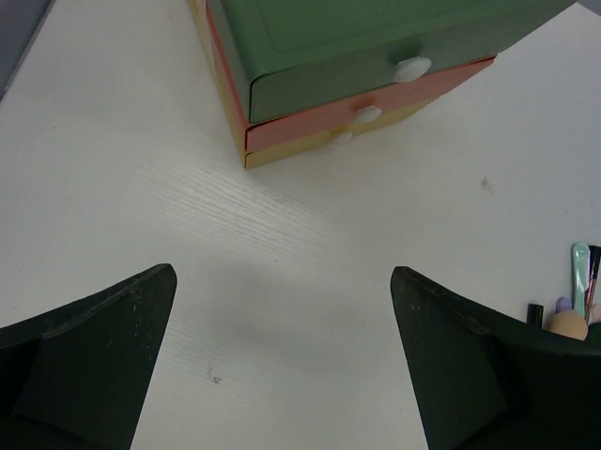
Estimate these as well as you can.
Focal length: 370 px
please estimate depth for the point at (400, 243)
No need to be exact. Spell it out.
three hundred ninety millimetres
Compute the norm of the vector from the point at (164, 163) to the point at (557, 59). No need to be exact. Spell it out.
four hundred sixty-two millimetres
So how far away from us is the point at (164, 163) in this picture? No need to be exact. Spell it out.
three hundred fifty-seven millimetres
